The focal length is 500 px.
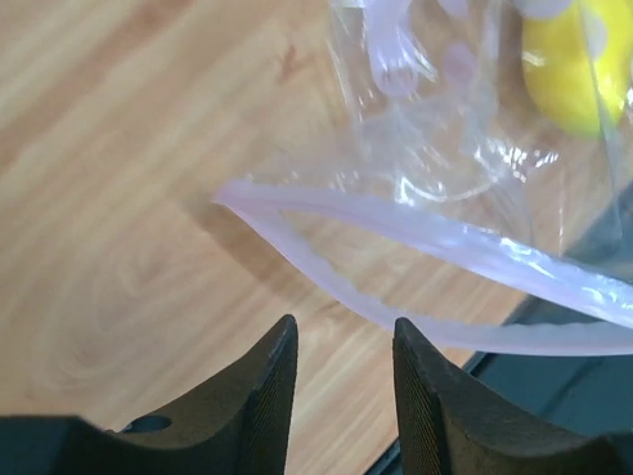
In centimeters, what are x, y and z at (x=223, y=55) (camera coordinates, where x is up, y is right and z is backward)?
(9.7, -5.0, -27.7)

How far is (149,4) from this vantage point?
0.885ft

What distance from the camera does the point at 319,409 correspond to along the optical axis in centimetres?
28.9

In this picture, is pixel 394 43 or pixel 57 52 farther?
pixel 394 43

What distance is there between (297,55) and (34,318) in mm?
196

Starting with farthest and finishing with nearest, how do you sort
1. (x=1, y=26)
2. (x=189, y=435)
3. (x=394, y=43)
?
(x=394, y=43) > (x=1, y=26) > (x=189, y=435)

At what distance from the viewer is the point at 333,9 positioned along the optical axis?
28.8 cm

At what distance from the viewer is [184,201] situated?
0.899 feet

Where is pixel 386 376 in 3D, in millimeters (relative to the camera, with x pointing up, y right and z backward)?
(-84, 42, -297)

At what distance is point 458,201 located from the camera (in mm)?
303

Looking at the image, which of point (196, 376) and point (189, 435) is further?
point (196, 376)

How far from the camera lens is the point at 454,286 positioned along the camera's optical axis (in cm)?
30.4

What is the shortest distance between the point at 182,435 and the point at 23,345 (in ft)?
0.773

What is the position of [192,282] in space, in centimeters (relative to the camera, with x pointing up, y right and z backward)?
(-2.5, -6.7, -27.5)

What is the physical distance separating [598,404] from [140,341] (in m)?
0.293

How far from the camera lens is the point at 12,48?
10.17 inches

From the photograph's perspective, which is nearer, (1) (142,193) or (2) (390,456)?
(1) (142,193)

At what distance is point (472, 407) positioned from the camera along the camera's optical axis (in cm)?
8.0

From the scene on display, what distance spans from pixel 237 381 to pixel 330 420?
0.698ft

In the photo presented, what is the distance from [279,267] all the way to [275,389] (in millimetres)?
184

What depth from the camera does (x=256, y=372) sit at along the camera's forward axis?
99 mm

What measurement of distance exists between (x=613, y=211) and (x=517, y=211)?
0.238 ft

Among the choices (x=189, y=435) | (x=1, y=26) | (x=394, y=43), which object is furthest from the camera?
(x=394, y=43)
